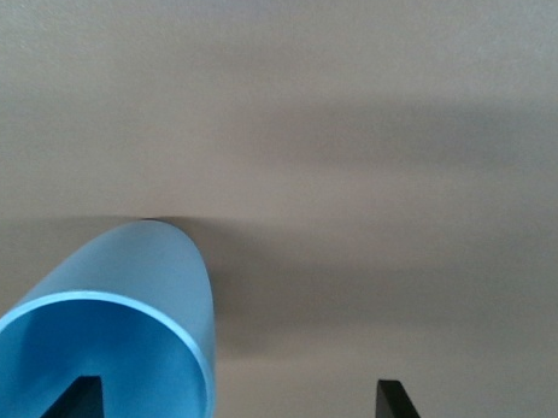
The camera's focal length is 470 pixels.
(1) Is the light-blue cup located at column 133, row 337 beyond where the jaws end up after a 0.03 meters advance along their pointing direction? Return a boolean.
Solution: true
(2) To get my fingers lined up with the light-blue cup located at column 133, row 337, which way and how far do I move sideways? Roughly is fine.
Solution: left: 2 inches
